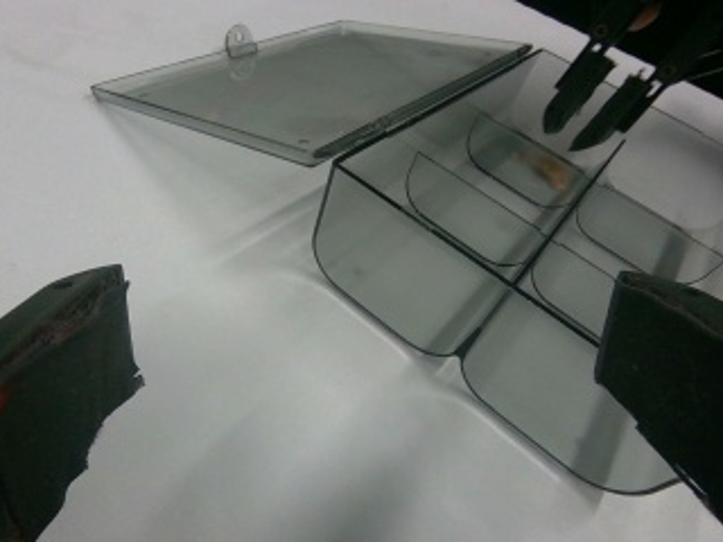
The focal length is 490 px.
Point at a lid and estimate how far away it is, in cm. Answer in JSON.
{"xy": [297, 95], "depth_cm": 25.1}
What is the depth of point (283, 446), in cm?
13.0
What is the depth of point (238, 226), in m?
0.180
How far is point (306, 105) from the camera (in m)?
0.246
